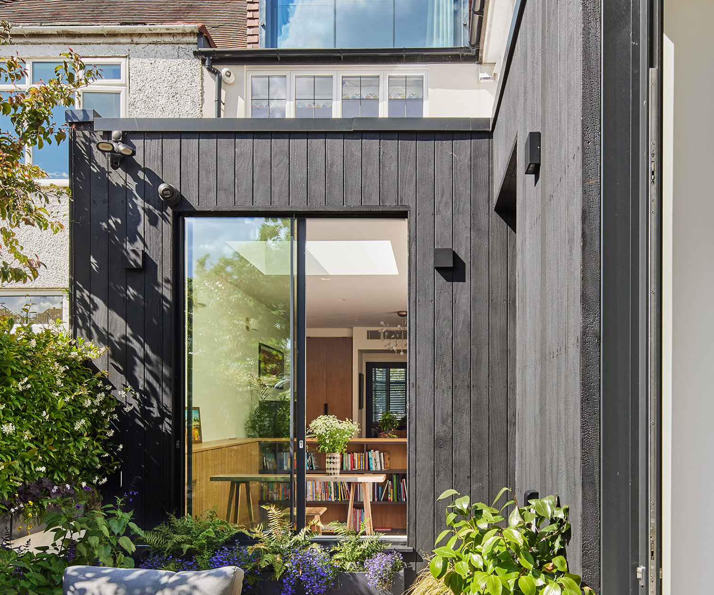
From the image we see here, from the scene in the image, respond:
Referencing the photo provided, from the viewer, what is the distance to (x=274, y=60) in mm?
8117

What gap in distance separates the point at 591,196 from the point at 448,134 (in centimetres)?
311

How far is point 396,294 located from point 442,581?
6.34 metres

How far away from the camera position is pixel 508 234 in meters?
4.58

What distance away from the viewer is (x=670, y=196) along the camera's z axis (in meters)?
1.54

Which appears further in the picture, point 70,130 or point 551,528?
point 70,130

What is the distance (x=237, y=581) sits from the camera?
8.30 ft

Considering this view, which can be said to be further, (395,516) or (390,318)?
(390,318)

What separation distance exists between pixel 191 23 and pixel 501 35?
3702mm

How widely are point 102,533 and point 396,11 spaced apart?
246 inches

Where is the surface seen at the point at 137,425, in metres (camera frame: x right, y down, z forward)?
(-1.38, 0.82, 4.71)

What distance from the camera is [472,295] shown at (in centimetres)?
457

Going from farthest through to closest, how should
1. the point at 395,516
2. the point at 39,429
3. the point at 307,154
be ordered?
the point at 395,516 → the point at 307,154 → the point at 39,429

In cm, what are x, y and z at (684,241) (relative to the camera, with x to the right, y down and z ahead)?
(74, -13, 154)

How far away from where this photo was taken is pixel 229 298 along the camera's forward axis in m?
4.88

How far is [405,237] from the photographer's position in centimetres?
636

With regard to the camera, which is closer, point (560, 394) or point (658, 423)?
point (658, 423)

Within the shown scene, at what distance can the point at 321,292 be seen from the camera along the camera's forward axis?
812 centimetres

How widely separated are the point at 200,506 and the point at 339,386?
249 inches

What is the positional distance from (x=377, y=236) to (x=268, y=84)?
8.97 feet

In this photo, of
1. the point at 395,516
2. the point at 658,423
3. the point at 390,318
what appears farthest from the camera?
the point at 390,318

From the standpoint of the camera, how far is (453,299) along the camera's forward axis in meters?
4.58

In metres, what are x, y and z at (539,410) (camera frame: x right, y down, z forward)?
(0.66, 0.41, 2.51)
